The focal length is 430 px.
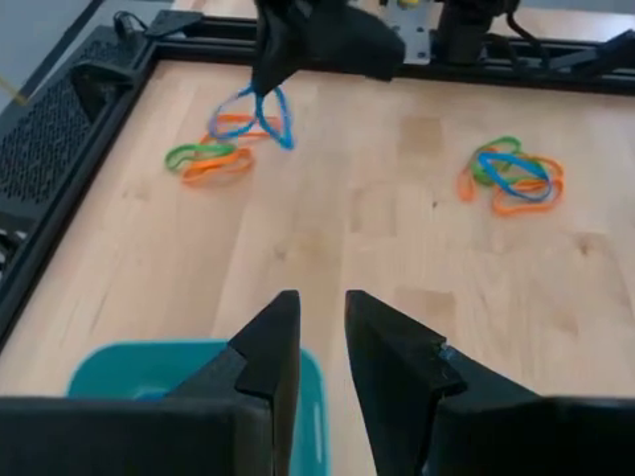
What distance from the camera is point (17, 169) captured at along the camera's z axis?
0.767m

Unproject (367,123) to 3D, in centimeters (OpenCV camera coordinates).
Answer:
(5.3, -12.4, 47.3)

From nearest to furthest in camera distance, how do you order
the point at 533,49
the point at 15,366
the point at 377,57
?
the point at 377,57
the point at 15,366
the point at 533,49

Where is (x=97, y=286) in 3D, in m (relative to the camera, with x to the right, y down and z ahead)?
(-0.187, 0.041, 0.349)

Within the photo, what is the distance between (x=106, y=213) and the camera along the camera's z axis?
15.42 inches

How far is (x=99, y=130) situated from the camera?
433 mm

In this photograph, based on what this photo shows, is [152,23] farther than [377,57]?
Yes

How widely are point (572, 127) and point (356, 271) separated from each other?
0.989 ft

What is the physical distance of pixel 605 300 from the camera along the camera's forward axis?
1.186 feet

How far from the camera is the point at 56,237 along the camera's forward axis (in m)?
0.370

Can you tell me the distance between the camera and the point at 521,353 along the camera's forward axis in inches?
13.09

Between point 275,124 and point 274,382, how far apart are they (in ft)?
1.419

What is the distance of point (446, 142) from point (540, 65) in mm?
157

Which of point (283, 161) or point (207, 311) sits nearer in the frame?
point (207, 311)

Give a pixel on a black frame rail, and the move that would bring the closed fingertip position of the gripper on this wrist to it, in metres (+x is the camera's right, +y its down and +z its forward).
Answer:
(224, 49), offset (-0.115, -0.249, 0.404)

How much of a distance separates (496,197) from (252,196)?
232 mm

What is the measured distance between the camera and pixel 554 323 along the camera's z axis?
0.348 meters

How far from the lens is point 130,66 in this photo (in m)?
0.486
